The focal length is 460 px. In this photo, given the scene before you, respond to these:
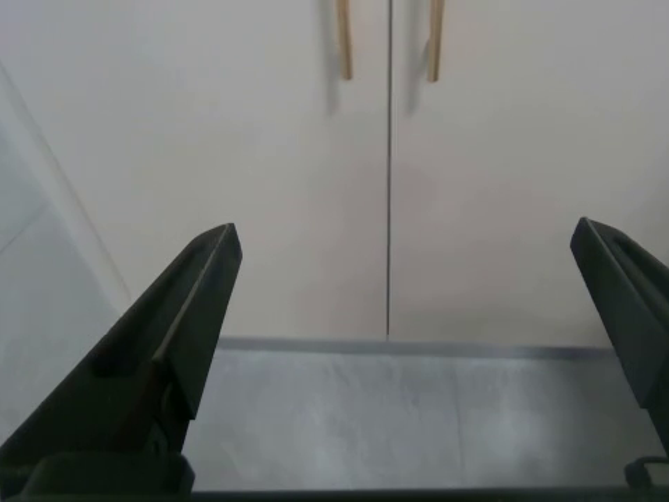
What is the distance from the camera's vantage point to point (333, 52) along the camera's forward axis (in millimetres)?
430

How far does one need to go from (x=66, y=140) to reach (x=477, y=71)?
445 millimetres

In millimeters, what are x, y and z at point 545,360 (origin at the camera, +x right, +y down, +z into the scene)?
(405, 210, 837)

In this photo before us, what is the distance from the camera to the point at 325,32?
1.371 feet

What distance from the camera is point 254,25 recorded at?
0.420 metres

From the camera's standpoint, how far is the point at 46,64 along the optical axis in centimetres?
46.9

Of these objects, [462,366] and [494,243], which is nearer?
[494,243]

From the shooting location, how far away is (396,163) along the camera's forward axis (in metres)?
0.510

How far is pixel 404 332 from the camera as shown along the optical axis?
0.740m

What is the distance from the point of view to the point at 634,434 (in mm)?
719

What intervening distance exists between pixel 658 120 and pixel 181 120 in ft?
1.626

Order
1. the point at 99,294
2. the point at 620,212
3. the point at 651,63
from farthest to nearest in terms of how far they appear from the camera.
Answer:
the point at 99,294, the point at 620,212, the point at 651,63

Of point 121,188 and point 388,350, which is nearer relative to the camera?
point 121,188

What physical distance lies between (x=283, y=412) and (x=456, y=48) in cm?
65.5

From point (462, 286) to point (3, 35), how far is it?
586 mm

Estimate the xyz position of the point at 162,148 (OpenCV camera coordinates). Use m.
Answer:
(-0.189, -0.113, 0.525)

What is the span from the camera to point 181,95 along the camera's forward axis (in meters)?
0.477

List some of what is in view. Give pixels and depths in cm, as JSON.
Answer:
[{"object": "cabinet doors", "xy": [390, 154], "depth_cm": 50.3}]
